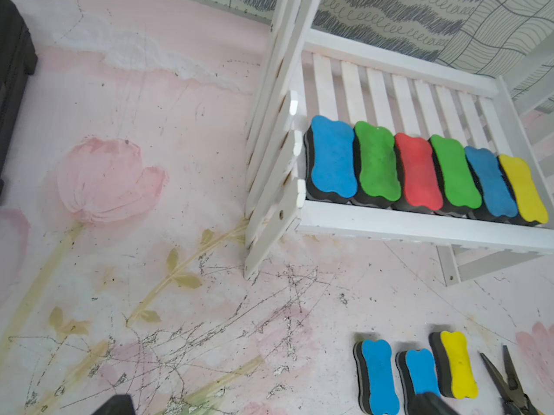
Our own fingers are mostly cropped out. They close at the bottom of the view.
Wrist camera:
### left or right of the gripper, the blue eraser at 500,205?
right

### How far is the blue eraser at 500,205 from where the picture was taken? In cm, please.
26.3

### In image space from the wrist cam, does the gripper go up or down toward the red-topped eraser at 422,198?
up

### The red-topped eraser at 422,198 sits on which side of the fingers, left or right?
right

